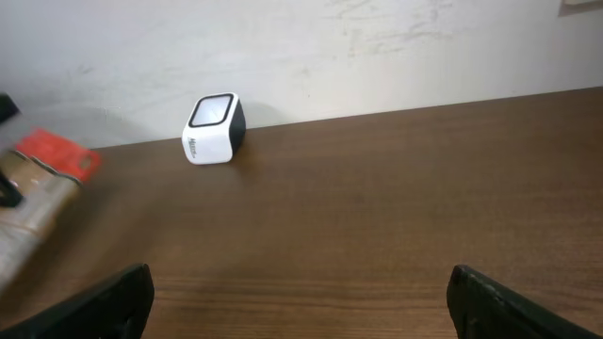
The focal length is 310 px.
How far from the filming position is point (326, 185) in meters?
0.42

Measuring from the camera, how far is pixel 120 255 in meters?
0.38

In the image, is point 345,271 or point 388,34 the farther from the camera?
point 388,34

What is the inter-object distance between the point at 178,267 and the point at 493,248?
12.81 inches

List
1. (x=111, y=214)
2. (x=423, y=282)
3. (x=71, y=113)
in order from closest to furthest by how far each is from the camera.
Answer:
1. (x=423, y=282)
2. (x=111, y=214)
3. (x=71, y=113)

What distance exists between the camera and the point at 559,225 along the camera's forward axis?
0.29 metres

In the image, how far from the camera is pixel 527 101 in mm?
533

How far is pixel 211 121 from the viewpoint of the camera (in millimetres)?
534

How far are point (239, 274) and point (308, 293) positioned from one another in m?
0.08

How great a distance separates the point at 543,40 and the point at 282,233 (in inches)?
20.93

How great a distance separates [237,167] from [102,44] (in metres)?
0.38

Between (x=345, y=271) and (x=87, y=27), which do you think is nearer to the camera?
(x=345, y=271)

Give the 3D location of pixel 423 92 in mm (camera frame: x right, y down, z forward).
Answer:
(234, -142, 570)

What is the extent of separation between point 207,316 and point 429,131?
1.382 feet

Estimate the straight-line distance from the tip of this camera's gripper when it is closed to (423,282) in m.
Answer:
0.22

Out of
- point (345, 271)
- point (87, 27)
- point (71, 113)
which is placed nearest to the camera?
point (345, 271)

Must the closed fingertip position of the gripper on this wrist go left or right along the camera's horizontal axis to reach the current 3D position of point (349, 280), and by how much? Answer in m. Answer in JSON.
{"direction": "right", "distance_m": 0.047}

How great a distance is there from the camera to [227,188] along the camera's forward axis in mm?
467

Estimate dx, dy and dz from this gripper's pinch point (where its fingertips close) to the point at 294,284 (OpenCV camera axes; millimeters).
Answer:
(-4, 77, 199)

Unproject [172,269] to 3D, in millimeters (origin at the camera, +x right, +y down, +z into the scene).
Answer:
(-141, 113, 340)

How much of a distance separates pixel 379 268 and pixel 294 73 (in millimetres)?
411

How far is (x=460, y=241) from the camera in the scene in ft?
0.99

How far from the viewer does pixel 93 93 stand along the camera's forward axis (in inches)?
26.02

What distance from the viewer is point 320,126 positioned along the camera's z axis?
0.60 m

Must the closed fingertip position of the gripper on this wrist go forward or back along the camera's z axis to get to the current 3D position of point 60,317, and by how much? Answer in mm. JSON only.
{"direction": "back", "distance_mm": 34}

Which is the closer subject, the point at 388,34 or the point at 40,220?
the point at 40,220

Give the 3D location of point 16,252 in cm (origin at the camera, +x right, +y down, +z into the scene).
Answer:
(-29.3, 8.8, 31.4)
